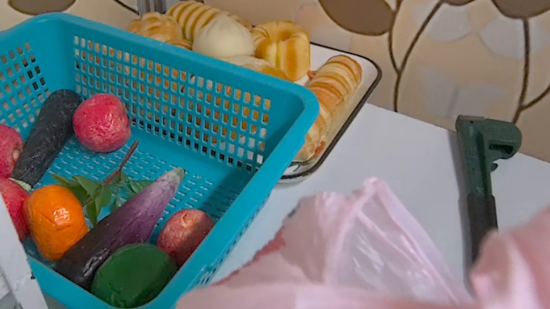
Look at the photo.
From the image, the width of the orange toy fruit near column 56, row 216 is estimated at 4 centimetres.
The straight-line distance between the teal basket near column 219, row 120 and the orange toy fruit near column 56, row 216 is 18 centimetres.
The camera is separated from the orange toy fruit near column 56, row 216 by 39 centimetres.
